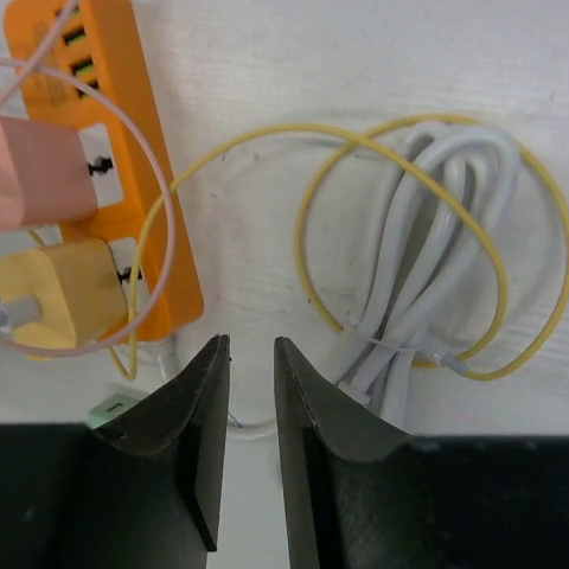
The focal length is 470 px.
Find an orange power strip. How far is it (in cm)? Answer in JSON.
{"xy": [98, 48], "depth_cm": 19.1}
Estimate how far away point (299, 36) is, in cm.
19.3
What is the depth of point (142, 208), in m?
0.203
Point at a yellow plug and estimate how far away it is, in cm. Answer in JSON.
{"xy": [72, 279], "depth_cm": 18.9}
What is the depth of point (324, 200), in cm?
20.4
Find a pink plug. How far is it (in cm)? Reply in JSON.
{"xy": [36, 159], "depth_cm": 18.2}
